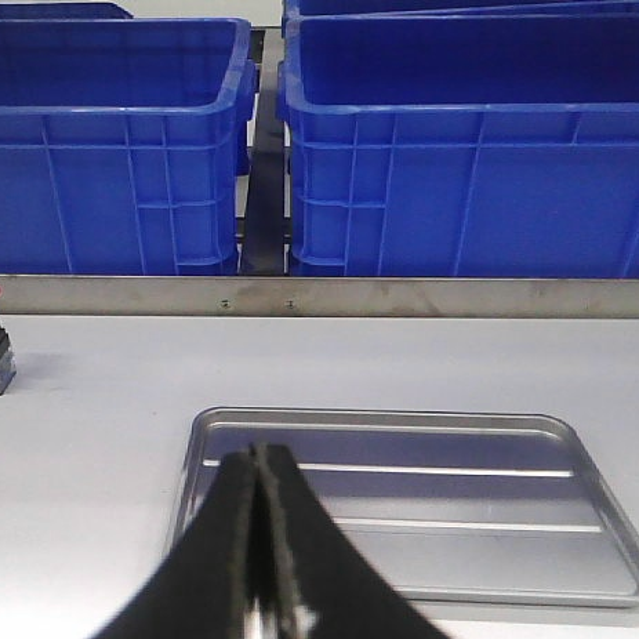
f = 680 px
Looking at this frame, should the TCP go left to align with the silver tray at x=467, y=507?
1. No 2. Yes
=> 1. No
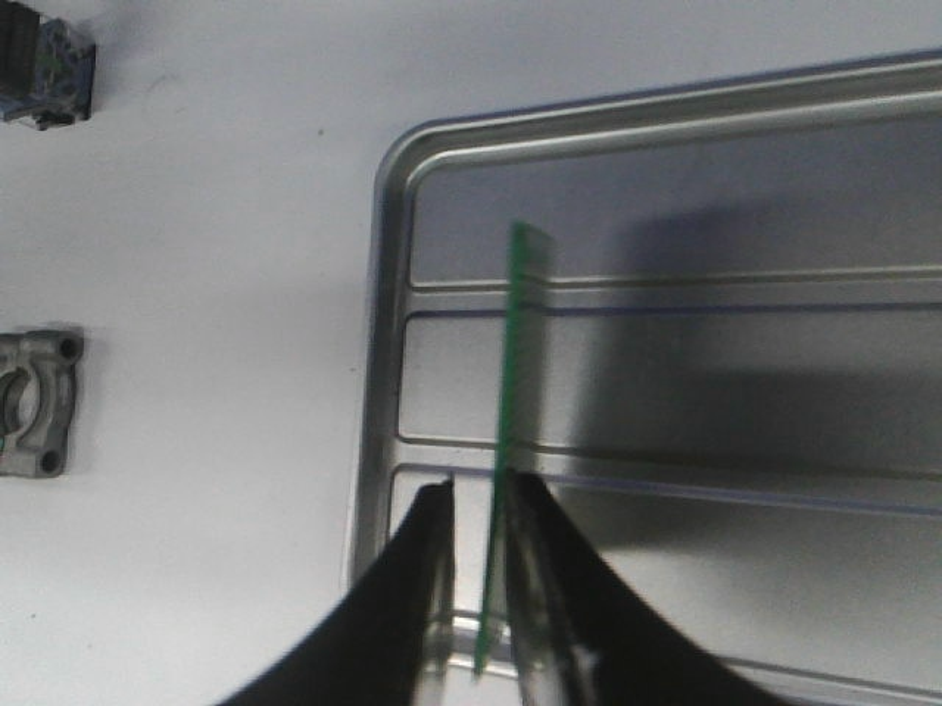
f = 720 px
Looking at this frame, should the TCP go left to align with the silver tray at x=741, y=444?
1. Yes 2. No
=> 2. No
